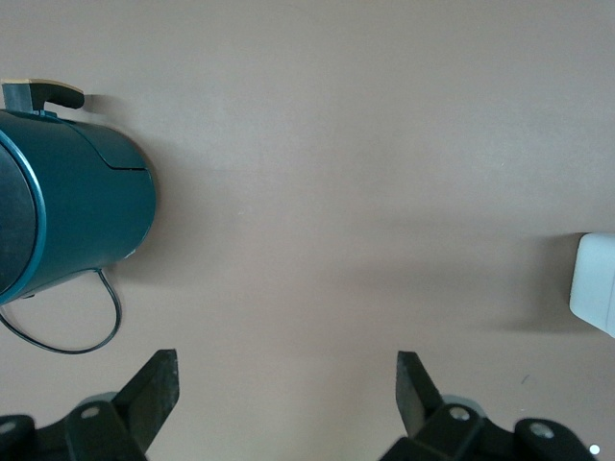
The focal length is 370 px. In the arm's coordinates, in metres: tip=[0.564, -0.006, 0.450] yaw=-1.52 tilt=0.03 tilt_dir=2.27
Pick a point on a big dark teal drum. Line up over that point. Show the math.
Big dark teal drum: at (78, 194)
Going straight down, the gripper lands at: (310, 243)
Error right in the picture ≈ -0.255 m
Error up in the picture ≈ 0.087 m
Picture right, in the arm's axes = (cos(yaw), sin(yaw)) = (cos(-1.52), sin(-1.52)) = (0.051, -0.999)
Picture up, in the arm's axes = (-sin(yaw), cos(yaw)) = (0.999, 0.051)
Move = error right × picture right + error up × picture up = -0.255 × (0.051, -0.999) + 0.087 × (0.999, 0.051) = (0.074, 0.259) m
New position = tip + move = (0.564, -0.006) + (0.074, 0.259) = (0.638, 0.253) m
Distance to move = √(0.074² + 0.259²) = 0.269 m
Lined up before moving (within 0.02 m)? 0.269 ≥ 0.02, so no
